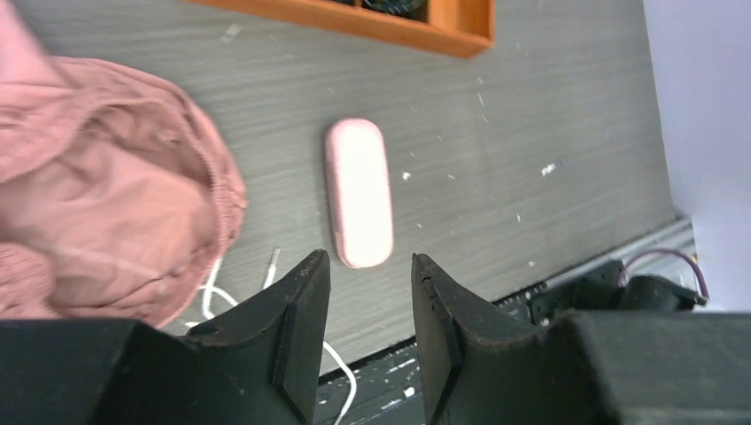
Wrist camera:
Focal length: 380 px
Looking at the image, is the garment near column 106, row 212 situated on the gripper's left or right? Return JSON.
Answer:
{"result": "left"}
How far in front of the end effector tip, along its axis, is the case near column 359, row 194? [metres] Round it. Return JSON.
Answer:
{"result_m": 0.19}
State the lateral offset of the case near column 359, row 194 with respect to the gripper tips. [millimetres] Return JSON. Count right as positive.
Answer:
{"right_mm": -14}
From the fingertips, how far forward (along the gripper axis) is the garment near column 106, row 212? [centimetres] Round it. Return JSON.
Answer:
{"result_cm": 13}
